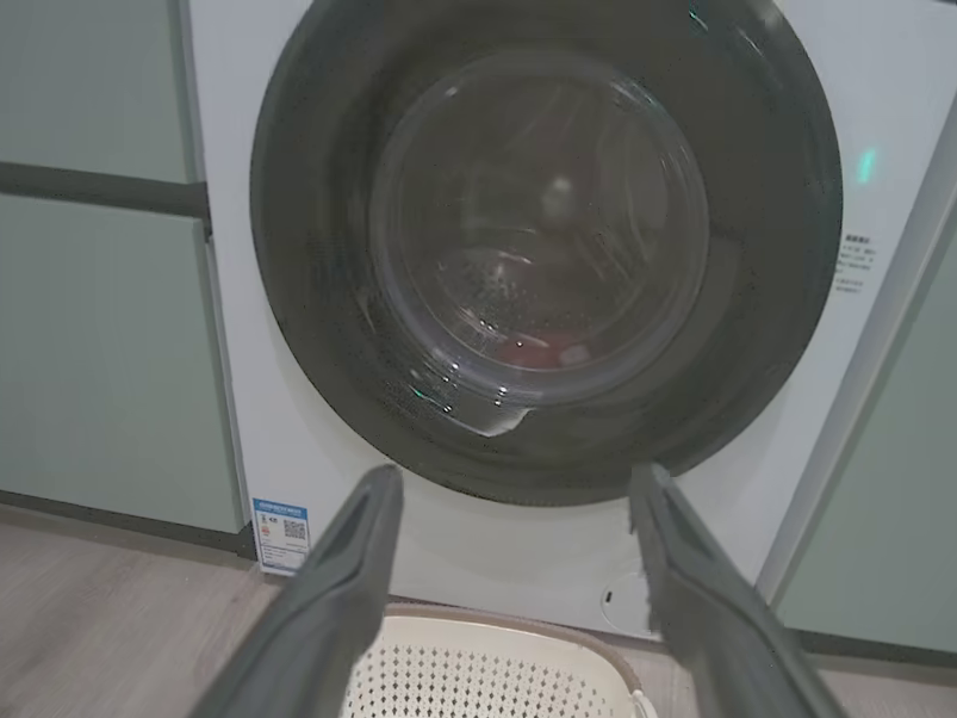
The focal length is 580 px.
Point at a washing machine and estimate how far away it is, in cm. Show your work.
Position in the image: (560, 198)
Opposite edges: (219, 317), (865, 317)
Size in the image = 865 − 219 = 646 px
Physical size ≈ 60.4 cm
Depth = focal length × physical size ÷ size in the image = 580 × 60.4 ÷ 646 = 54.2 cm
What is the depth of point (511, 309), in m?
0.563
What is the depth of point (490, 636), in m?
0.575
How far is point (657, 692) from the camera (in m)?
0.692
